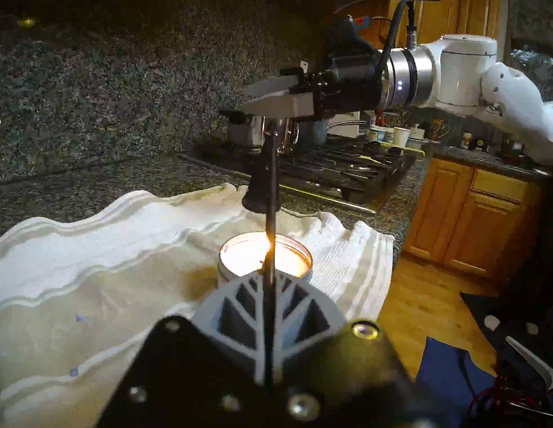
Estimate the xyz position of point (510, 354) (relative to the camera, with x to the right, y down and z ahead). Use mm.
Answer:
(1144, 702, 1145)

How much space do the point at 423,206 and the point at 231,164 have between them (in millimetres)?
1684

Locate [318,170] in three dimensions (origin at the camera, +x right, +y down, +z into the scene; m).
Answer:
(0.101, -0.101, 0.639)

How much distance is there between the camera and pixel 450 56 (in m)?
0.294

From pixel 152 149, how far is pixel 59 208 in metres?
0.352

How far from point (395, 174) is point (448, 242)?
1386mm

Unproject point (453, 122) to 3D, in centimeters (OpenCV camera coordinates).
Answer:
(143.4, -72.4, 205.6)

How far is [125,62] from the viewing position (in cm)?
54.0

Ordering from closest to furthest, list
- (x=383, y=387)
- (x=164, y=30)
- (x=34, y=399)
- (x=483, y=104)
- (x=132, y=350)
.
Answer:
(x=383, y=387) < (x=34, y=399) < (x=132, y=350) < (x=483, y=104) < (x=164, y=30)

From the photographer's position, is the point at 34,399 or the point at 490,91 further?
the point at 490,91

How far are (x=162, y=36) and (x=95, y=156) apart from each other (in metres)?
0.329

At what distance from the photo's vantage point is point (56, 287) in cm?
22.4

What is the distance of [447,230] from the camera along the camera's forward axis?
1.845 meters

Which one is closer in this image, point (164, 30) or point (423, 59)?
point (423, 59)

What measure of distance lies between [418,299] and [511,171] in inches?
38.96

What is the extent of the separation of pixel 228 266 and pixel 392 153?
975 millimetres

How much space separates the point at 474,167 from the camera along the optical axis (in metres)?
1.651

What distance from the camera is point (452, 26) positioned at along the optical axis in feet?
5.506

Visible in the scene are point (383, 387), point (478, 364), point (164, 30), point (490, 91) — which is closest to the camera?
point (383, 387)

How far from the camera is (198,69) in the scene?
719mm

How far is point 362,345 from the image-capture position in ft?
0.241

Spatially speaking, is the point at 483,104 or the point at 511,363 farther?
the point at 511,363

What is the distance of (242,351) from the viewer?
0.073m
